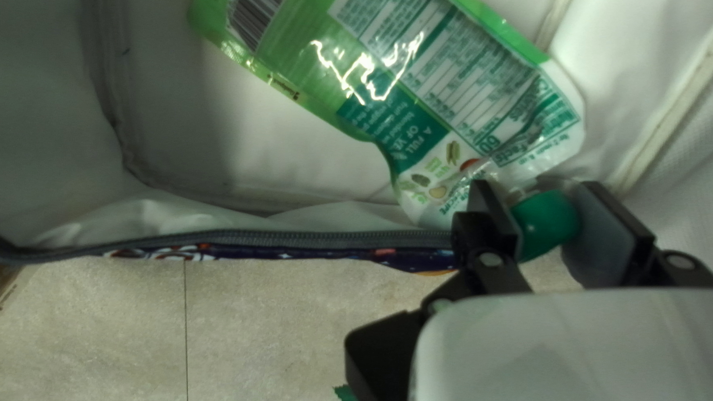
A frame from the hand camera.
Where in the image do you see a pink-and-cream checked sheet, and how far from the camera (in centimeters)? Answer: I can't answer that: there isn't a pink-and-cream checked sheet in the photo.
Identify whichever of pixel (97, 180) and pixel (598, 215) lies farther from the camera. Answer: Pixel (97, 180) is further.
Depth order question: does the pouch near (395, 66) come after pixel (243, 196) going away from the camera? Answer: no
